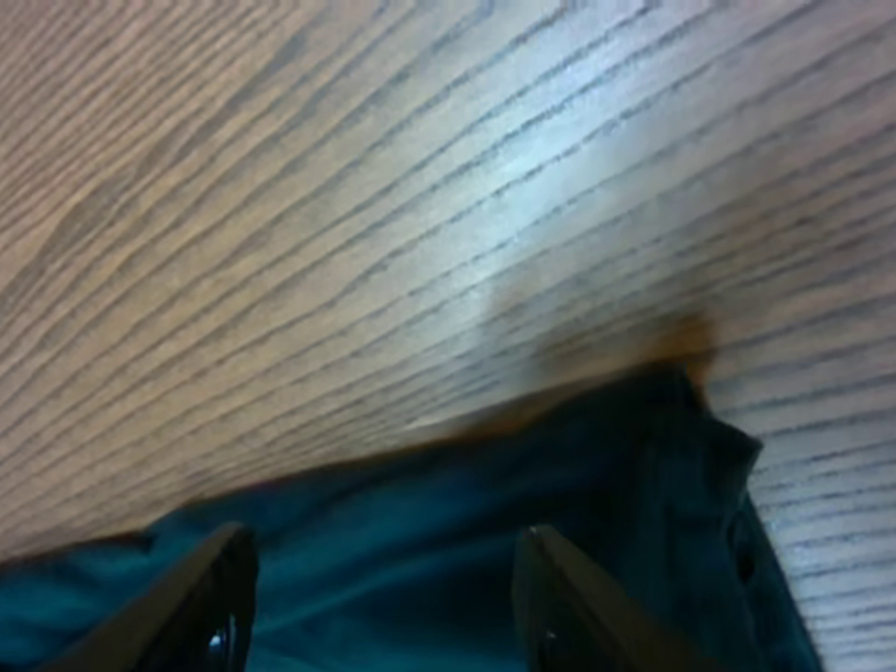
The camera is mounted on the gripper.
does the dark garment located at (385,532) fall within 6 cm of gripper tips
Answer yes or no.
no

